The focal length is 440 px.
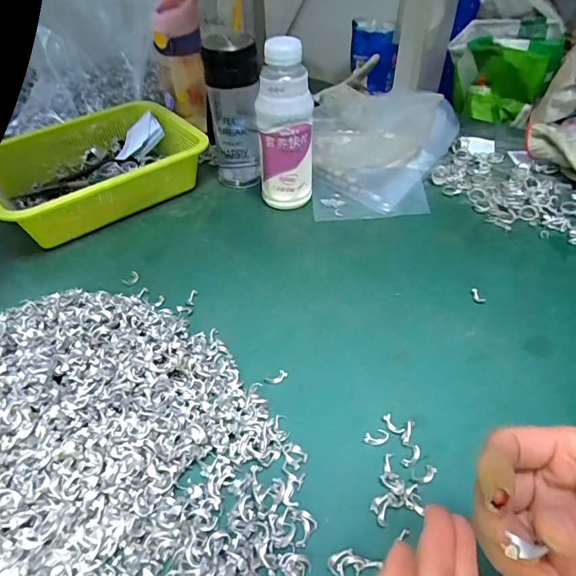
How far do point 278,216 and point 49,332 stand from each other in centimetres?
30.9

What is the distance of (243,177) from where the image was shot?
623 millimetres

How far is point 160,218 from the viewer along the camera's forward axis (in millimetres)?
576

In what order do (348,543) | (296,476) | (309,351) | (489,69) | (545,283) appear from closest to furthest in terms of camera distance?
(348,543), (296,476), (309,351), (545,283), (489,69)

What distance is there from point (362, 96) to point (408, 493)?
65.3 centimetres

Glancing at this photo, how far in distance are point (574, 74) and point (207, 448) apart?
1554 millimetres

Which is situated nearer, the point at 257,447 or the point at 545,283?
the point at 257,447

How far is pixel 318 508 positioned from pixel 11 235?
0.448 meters

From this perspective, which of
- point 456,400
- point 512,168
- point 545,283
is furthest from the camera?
point 512,168

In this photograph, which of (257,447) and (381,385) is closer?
(257,447)

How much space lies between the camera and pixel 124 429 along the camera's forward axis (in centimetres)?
33.7

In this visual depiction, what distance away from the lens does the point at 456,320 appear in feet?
1.458

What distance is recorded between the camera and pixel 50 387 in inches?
13.32

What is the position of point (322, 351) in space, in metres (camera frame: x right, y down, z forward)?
(0.034, 0.062, 0.423)

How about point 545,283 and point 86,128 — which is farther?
point 86,128

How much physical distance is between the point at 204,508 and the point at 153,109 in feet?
1.825

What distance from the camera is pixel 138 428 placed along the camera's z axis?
340 mm

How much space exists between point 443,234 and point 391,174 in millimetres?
116

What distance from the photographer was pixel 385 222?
57.3 cm

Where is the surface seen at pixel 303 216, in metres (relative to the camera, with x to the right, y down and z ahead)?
(0.021, -0.096, 0.584)

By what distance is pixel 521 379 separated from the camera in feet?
1.283

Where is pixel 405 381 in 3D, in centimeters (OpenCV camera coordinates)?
(10.6, 8.4, 39.3)

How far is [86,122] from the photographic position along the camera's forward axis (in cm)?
70.3
